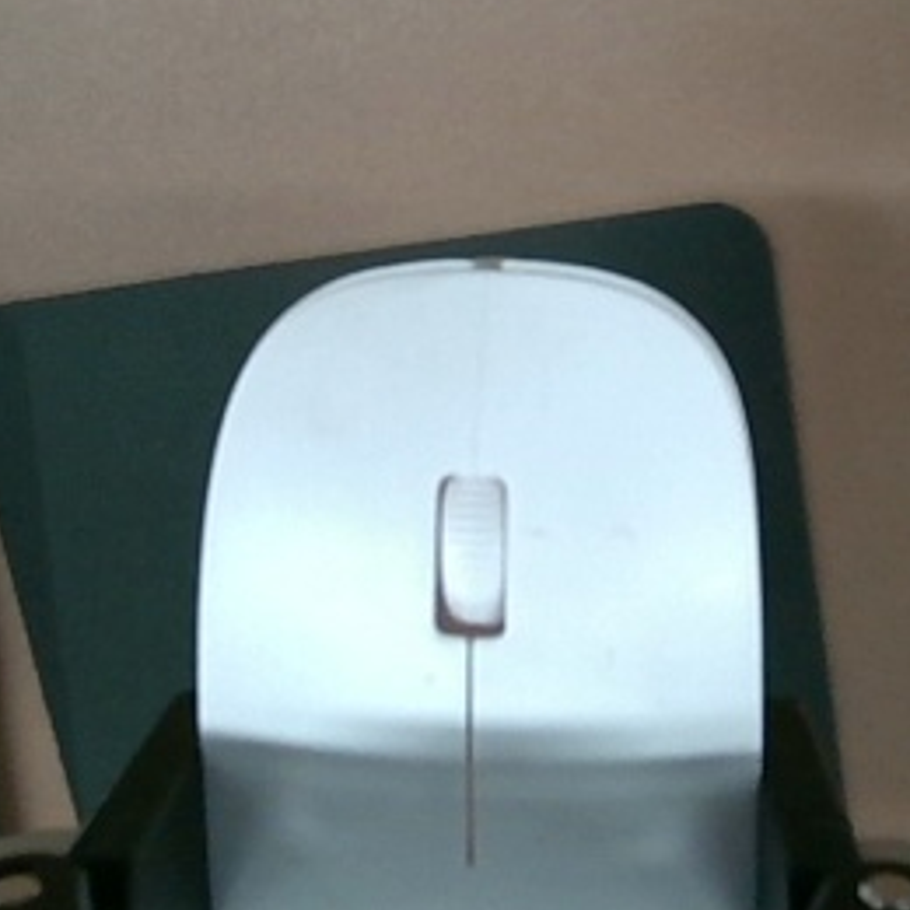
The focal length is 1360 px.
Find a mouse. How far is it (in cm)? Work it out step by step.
Position in the image: (477, 596)
Edges: (197, 689), (761, 689)
Apparent size = 761 - 197 = 564 px
True size ≈ 5.4 cm
Depth = focal length · true size / apparent size = 1360 · 5.4 / 564 = 13.0 cm
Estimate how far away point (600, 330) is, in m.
0.130
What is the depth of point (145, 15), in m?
0.247
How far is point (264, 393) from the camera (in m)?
0.131
